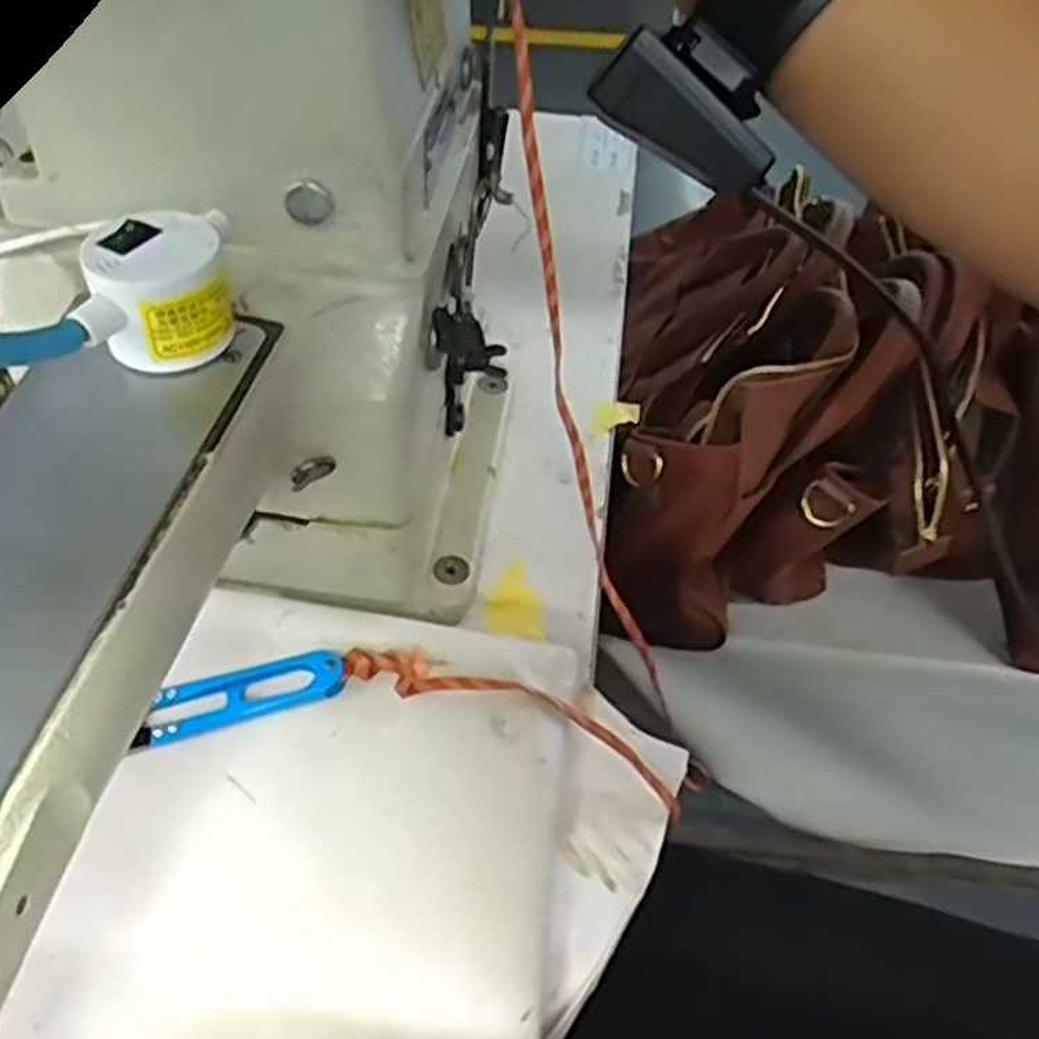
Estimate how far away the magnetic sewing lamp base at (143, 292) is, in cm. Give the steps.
Edge pixels: (152, 211), (152, 375)
Real size ≈ 4.6 cm
Size in pixels = 375 - 211 = 164 px
Focal length ≈ 930 px
Distance from the camera = focal length · real size / size in pixels = 930 · 4.6 / 164 = 26.1 cm
